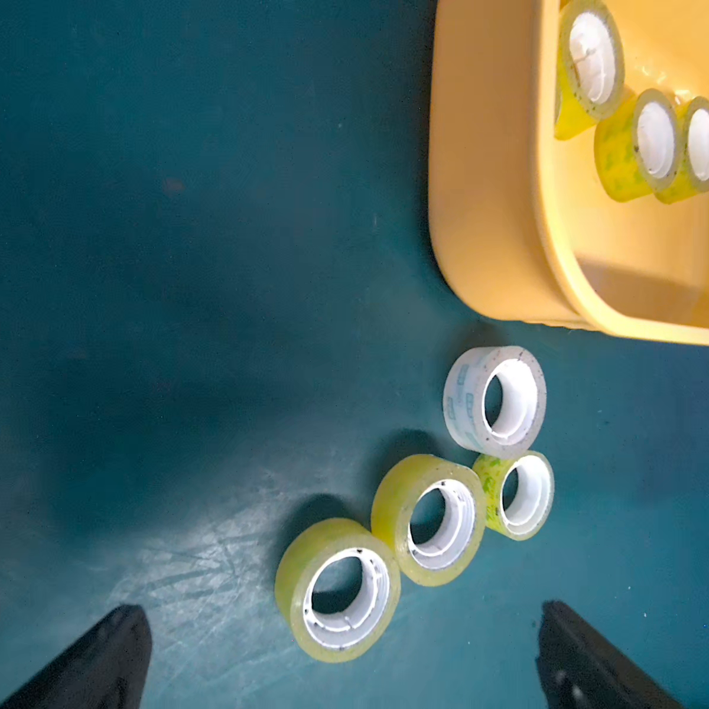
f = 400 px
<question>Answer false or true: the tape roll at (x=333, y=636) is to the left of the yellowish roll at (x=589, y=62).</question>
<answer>true</answer>
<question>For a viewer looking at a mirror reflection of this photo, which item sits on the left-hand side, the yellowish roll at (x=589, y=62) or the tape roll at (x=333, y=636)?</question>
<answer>the yellowish roll</answer>
